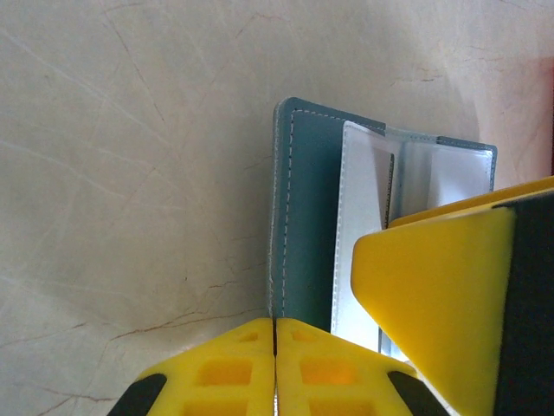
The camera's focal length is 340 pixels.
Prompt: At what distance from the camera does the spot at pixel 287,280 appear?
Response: Approx. 106 millimetres.

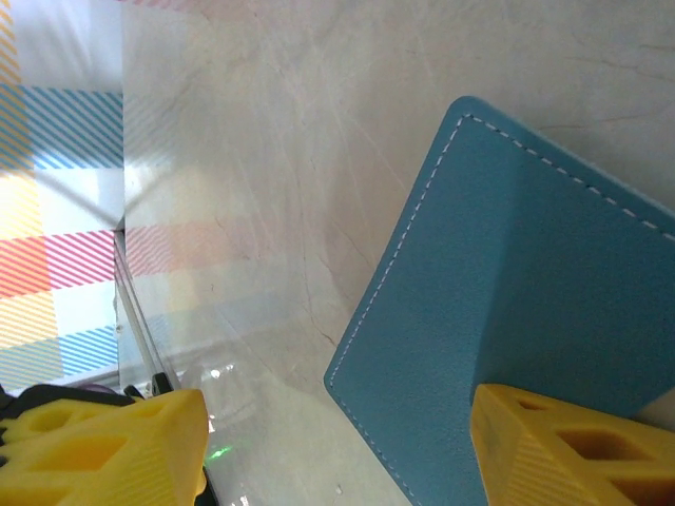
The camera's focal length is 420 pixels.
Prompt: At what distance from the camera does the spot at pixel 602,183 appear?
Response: Approx. 69 millimetres.

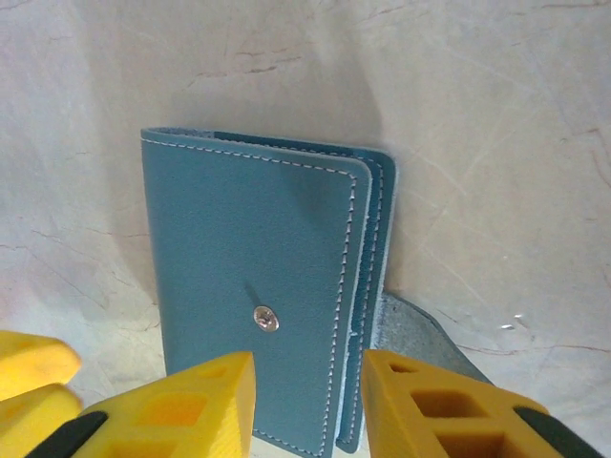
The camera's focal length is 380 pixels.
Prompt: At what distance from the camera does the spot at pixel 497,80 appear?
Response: Approx. 81 millimetres.

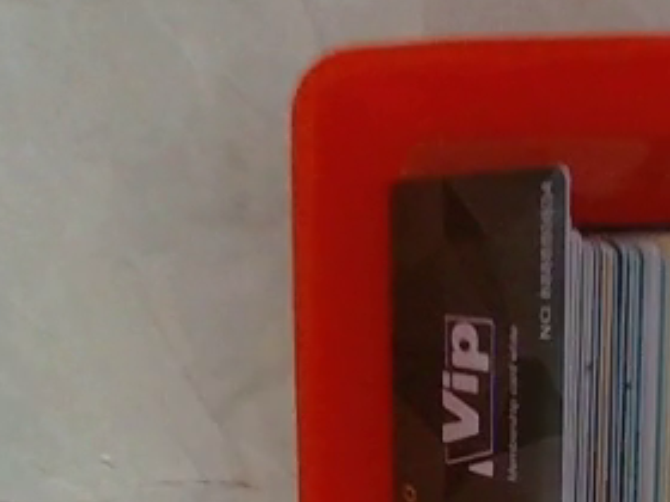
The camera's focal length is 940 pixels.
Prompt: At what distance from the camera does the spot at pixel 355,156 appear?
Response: Approx. 178 millimetres.

